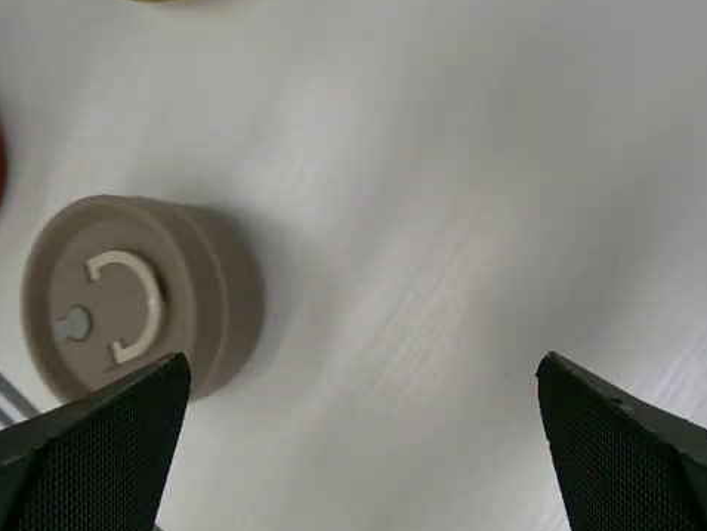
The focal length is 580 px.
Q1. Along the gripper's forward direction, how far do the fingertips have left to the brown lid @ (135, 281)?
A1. 100 mm

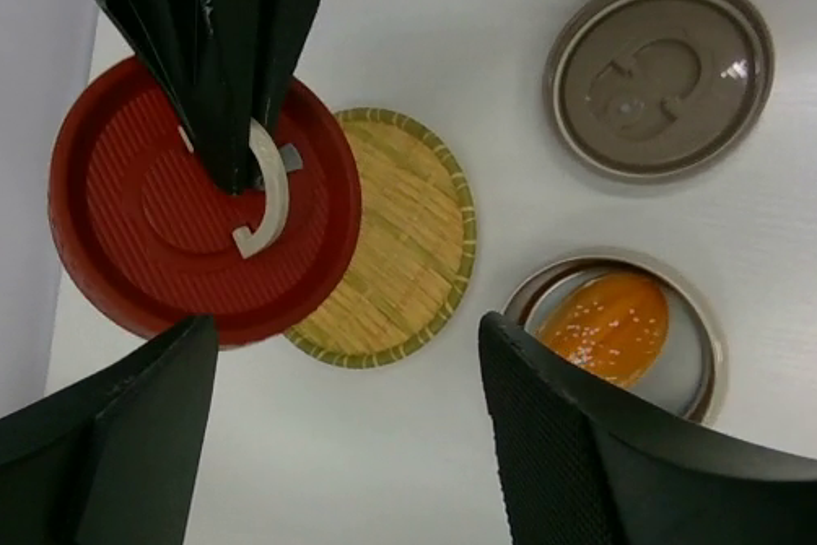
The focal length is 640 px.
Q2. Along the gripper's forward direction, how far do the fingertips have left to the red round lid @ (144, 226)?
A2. 67 mm

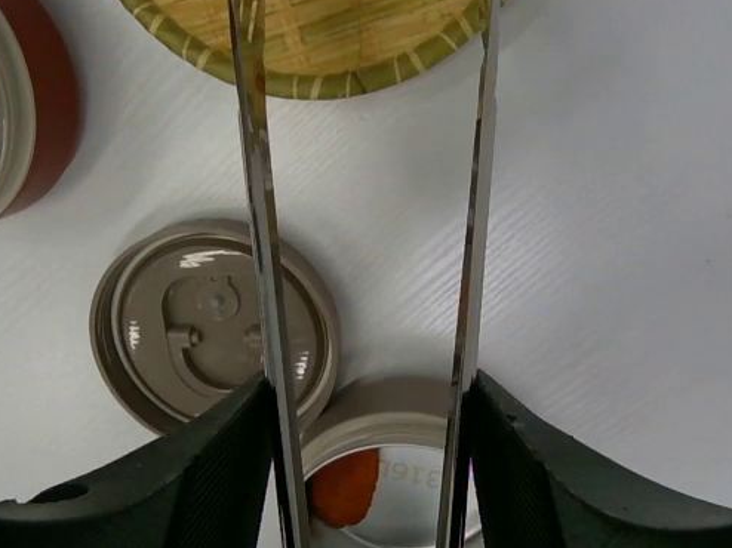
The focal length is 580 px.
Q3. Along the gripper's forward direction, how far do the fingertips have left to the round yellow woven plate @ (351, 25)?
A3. 136 mm

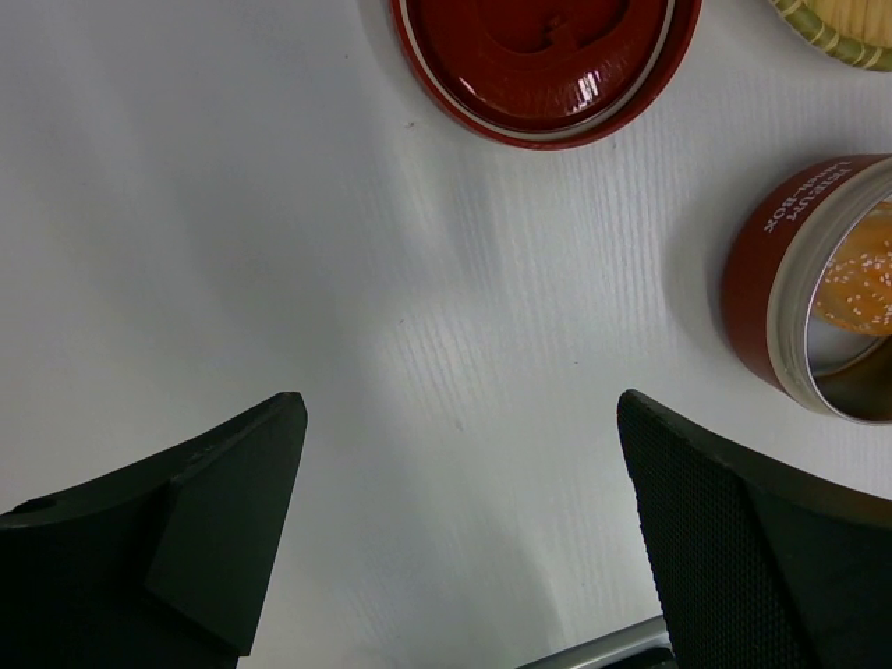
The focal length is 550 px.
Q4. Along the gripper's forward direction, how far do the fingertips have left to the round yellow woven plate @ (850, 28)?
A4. 152 mm

